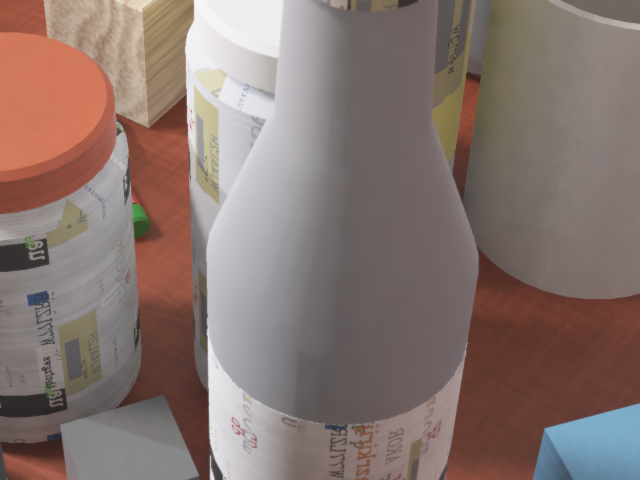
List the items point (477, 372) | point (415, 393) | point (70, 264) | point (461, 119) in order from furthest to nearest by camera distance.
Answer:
point (461, 119) → point (477, 372) → point (70, 264) → point (415, 393)

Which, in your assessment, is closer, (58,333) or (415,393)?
(415,393)

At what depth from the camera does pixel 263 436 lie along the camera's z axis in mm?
340

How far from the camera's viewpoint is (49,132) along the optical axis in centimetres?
39.8

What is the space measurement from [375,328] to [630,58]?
17.2 cm

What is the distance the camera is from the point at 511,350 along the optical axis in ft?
1.640

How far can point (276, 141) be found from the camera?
303 mm

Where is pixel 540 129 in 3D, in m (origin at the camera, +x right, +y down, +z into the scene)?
(0.069, -0.035, 0.477)

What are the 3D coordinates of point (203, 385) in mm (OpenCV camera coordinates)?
(-37, 46, 484)

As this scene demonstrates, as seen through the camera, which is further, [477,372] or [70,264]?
[477,372]

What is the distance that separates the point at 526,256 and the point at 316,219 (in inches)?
8.83

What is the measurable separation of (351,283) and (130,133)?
279mm

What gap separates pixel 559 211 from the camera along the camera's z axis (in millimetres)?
494

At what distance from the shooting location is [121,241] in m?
0.430

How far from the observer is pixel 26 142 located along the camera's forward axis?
0.395 meters

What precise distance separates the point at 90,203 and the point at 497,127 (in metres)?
0.151

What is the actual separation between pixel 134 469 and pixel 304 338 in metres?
0.127

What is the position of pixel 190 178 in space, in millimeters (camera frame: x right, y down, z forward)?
(-36, -17, 426)

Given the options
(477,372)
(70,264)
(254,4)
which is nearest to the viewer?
(254,4)

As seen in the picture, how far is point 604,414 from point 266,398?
0.433ft

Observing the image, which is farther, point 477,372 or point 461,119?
point 461,119

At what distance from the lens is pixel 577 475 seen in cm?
40.9

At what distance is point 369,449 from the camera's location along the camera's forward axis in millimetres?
337
